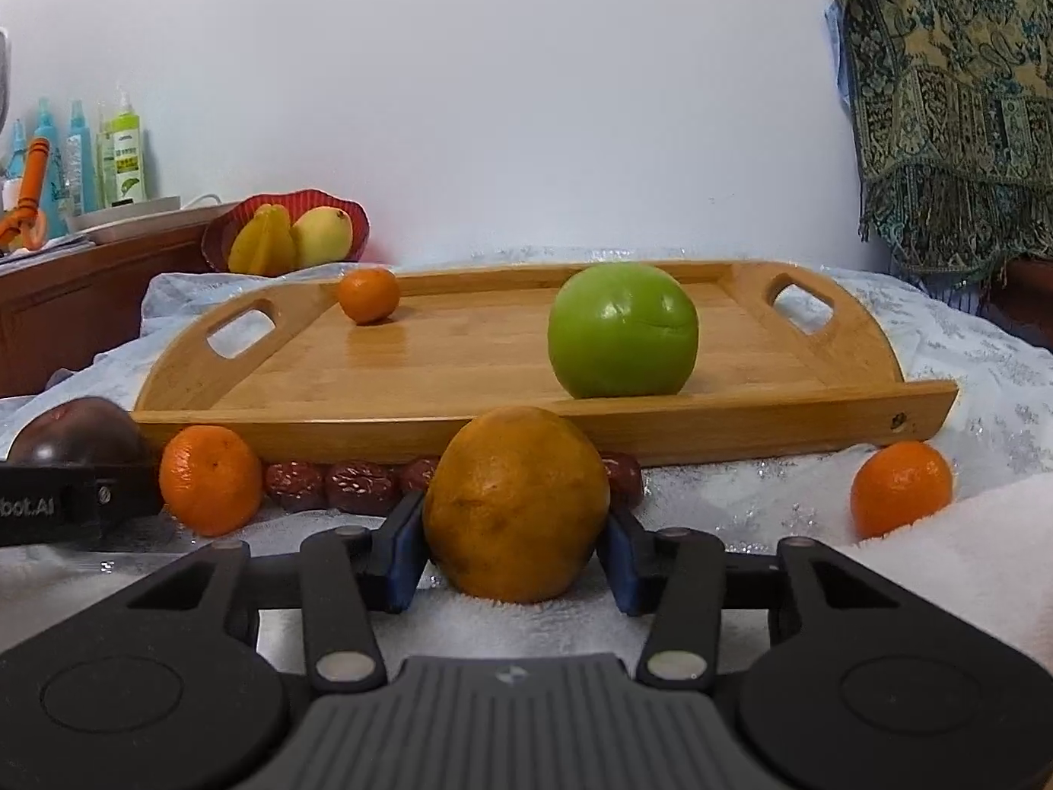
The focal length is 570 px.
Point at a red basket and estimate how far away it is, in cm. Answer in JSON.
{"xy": [222, 230], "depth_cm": 63.9}
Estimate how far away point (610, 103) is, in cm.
69.3
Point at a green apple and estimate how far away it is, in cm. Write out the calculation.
Position in the image: (624, 323)
Endpoints: (548, 332), (697, 326)
Span in pixels = sqrt((697 - 548)^2 + (332 - 326)^2) = 149 px
Physical span ≈ 5.4 cm
Distance from the camera = focal length * physical span / span in pixels = 570 * 5.4 / 149 = 20.7 cm
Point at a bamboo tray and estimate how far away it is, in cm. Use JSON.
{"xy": [323, 388], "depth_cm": 26.6}
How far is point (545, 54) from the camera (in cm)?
68.0
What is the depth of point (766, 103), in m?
0.666
